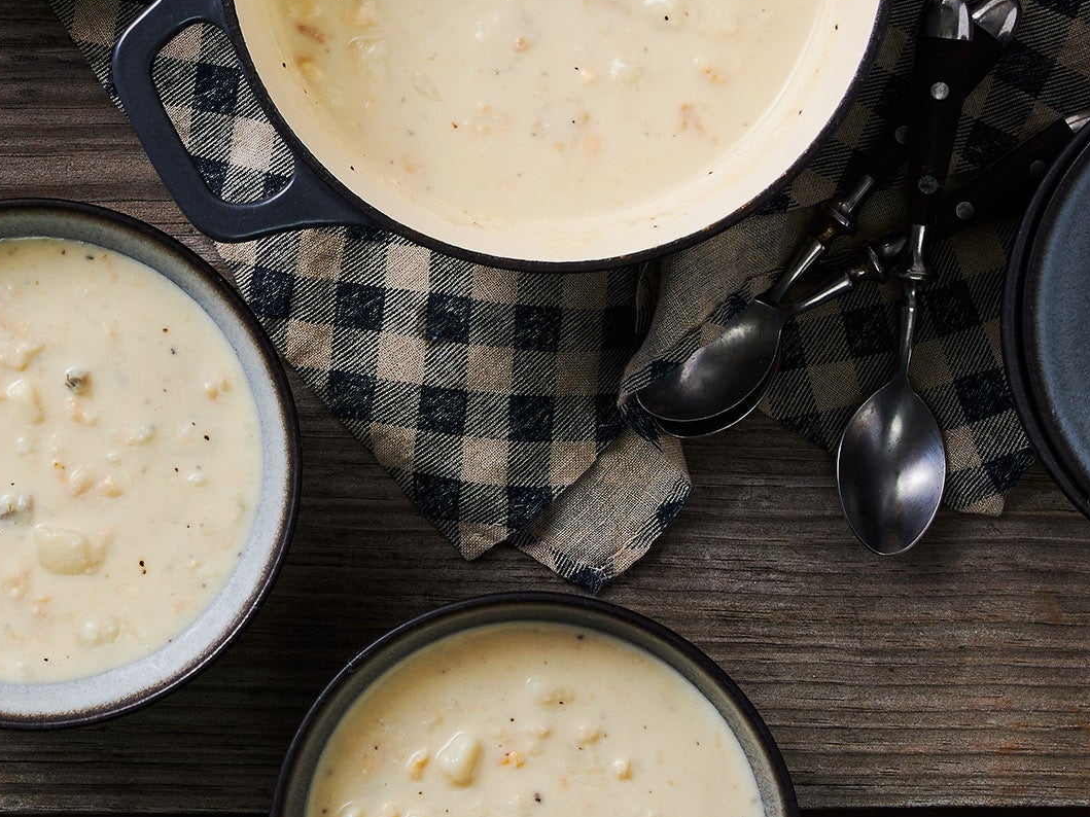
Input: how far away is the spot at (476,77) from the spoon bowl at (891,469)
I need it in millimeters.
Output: Between the spoon bowl at (891,469) and the spot at (476,77), the distance is 192 mm.
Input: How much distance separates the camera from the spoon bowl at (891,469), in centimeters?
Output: Along the camera's viewing axis, the spoon bowl at (891,469) is 69.7 cm out.
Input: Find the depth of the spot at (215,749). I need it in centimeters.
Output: In this image, the depth of the spot at (215,749) is roughly 71.4 cm.
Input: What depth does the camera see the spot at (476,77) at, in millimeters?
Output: The range from the camera to the spot at (476,77) is 659 mm.
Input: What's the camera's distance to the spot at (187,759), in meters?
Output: The estimated depth of the spot at (187,759) from the camera is 0.714 m.
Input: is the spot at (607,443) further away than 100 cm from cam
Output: no
